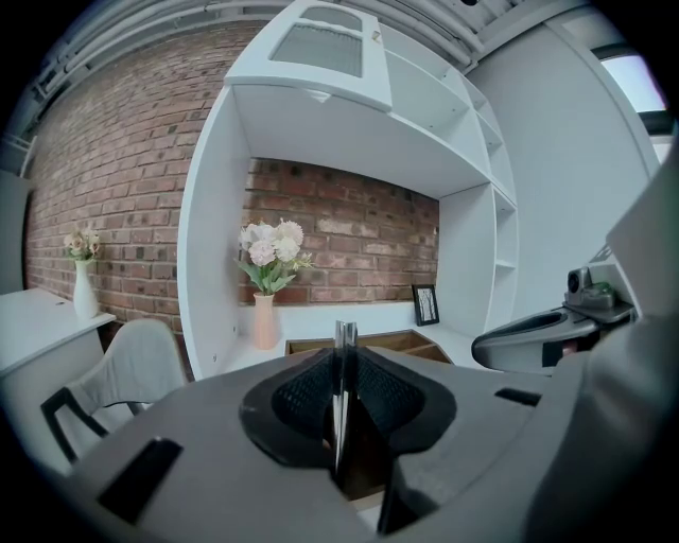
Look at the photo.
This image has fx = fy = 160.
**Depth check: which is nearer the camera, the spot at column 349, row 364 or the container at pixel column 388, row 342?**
spot at column 349, row 364

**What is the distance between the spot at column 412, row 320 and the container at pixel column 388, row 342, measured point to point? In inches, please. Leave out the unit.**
15.6

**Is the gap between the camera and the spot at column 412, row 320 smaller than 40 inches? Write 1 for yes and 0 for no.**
1

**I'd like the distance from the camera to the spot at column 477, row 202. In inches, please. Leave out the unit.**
16.3

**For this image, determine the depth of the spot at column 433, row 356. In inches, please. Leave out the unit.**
7.2

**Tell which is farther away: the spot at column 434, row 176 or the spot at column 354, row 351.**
spot at column 434, row 176

